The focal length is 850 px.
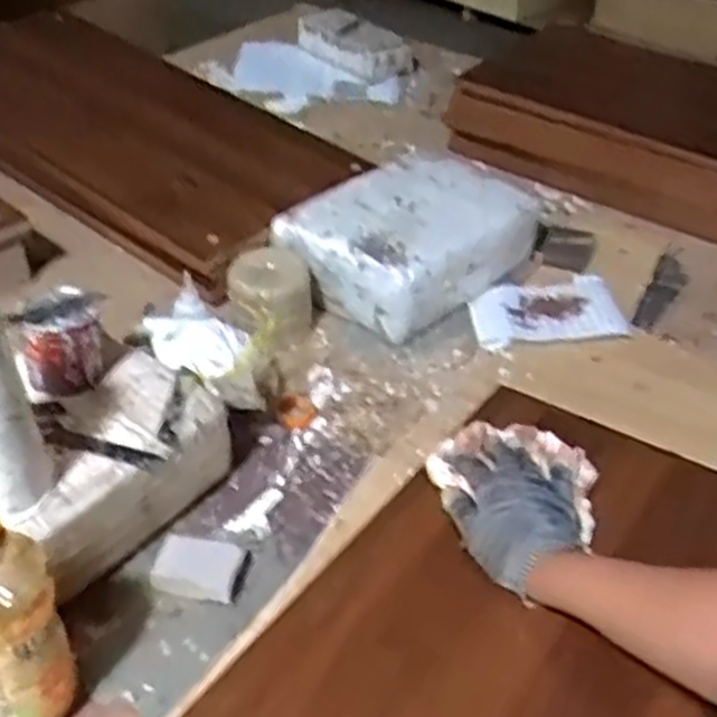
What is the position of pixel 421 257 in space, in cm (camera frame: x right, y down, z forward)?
(7.3, -11.8, 99.2)

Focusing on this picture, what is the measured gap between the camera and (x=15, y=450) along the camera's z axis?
0.627 metres

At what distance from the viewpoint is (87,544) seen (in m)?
0.694

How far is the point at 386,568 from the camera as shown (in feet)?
2.333

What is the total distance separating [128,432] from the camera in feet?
2.415

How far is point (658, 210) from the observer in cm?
122.3

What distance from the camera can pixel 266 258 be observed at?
1.000m

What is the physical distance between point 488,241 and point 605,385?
240mm

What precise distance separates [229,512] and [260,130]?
65.8 cm

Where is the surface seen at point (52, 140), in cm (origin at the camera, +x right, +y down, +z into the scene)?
(-45.6, -32.5, 127.5)

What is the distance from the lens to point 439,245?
1.029 m

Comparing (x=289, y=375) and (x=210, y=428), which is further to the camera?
(x=289, y=375)

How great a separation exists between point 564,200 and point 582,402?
0.497 metres

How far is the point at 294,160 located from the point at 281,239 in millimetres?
210

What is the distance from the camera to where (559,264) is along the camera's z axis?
1.146 meters

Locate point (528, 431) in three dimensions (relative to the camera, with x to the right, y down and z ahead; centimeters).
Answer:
(16.4, 7.0, 81.9)

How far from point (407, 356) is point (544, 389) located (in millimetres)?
165

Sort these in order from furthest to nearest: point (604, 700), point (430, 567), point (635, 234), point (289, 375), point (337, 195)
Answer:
1. point (635, 234)
2. point (337, 195)
3. point (289, 375)
4. point (430, 567)
5. point (604, 700)

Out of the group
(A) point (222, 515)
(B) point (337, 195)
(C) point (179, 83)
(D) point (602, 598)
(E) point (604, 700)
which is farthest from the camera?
(C) point (179, 83)

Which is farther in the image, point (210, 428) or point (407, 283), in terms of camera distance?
point (407, 283)

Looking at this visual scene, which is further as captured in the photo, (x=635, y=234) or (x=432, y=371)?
(x=635, y=234)

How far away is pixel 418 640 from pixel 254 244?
560mm

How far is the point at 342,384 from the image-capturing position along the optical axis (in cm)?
96.8
